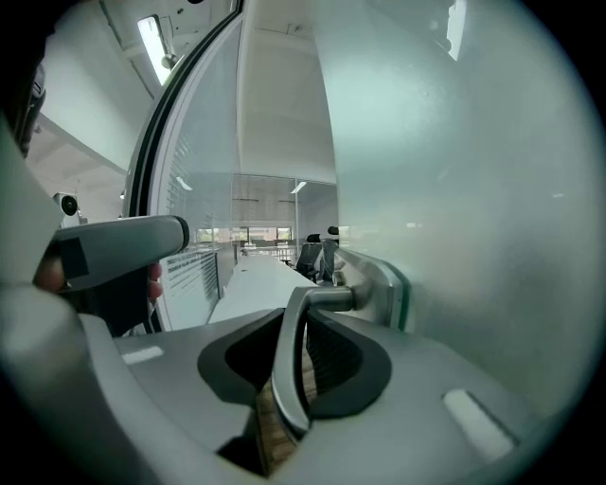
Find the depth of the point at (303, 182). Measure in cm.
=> 338.3 cm from the camera.
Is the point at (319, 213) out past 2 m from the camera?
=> yes
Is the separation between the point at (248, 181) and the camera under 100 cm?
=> no
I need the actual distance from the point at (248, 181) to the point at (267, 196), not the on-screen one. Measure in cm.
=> About 58.5 cm.
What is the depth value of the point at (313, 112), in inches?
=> Maybe 101.1 in.
